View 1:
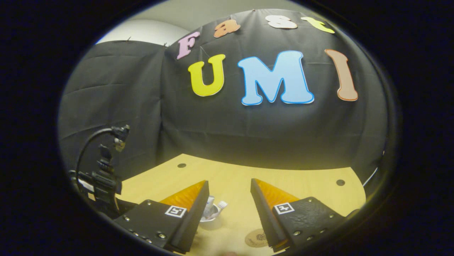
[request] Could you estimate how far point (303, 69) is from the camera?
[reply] 35.0 cm
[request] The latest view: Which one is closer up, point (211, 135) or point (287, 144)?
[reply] point (287, 144)
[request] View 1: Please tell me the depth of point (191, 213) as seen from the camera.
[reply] 6.6 cm
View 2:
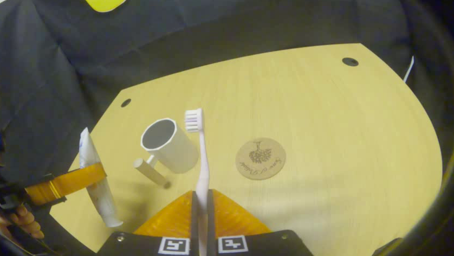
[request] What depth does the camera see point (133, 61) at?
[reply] 67.8 cm
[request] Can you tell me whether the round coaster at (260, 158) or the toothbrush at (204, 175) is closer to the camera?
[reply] the toothbrush
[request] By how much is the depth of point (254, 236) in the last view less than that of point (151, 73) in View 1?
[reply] 64.6 cm
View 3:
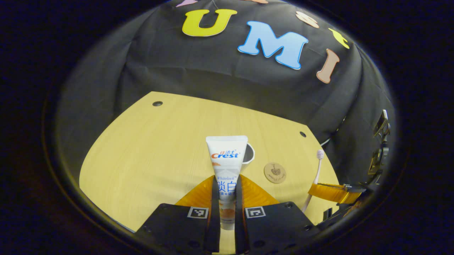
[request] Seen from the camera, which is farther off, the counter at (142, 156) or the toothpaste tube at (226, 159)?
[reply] the counter
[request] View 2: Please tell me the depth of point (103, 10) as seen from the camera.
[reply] 44.8 cm
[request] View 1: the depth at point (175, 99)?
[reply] 83.1 cm
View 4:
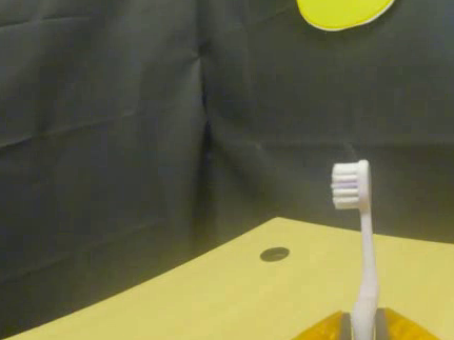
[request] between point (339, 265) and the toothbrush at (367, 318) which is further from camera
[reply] point (339, 265)
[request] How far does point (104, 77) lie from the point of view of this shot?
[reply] 89.8 cm
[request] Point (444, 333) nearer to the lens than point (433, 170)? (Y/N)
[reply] Y
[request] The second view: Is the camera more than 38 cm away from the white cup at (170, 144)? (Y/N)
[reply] N
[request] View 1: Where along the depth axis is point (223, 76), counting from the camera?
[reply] 60.9 cm
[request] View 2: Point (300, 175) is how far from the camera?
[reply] 24.8 cm
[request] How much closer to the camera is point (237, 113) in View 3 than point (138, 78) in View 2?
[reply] 15.7 cm
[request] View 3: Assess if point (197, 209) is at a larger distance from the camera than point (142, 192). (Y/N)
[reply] N
